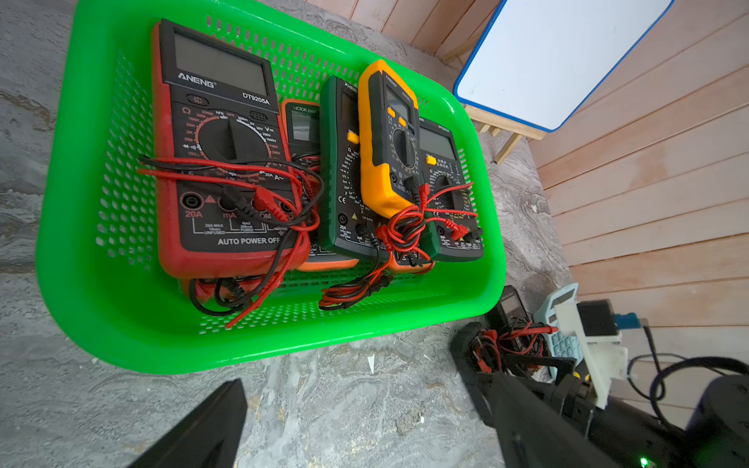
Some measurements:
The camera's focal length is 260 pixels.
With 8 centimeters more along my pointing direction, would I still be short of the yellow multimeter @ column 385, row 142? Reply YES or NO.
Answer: YES
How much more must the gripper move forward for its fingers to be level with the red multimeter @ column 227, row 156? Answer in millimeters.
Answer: 117 millimeters
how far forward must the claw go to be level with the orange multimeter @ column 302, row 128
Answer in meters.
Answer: 0.23 meters
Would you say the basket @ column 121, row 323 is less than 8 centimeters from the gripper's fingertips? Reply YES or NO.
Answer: NO
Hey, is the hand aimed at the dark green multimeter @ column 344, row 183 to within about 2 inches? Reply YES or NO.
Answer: YES
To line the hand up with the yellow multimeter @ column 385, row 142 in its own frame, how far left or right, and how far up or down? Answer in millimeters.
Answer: 15 millimeters right, 56 millimeters up
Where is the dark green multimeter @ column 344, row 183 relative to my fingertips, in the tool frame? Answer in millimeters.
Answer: 20 millimeters left, 25 millimeters up, 165 millimeters forward
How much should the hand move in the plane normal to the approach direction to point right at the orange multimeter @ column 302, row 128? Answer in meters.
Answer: 0.07 meters left, 0.06 meters up
